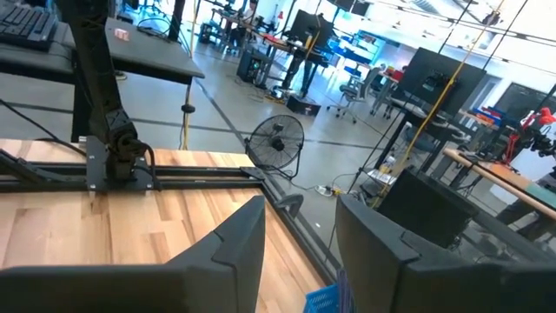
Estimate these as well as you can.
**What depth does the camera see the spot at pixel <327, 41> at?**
Around 183.2 in.

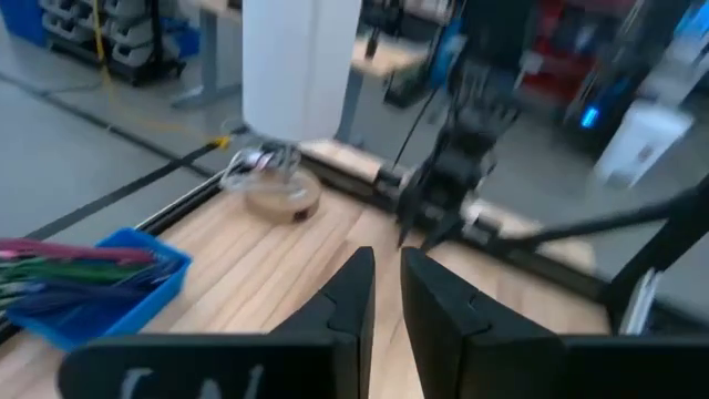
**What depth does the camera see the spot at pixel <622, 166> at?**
Around 131.7 in.

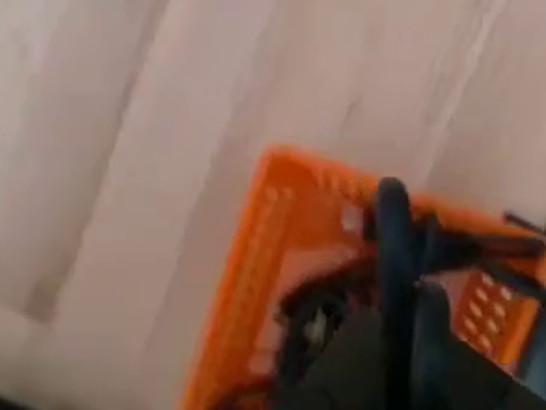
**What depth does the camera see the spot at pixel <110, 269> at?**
Around 11.7 in.

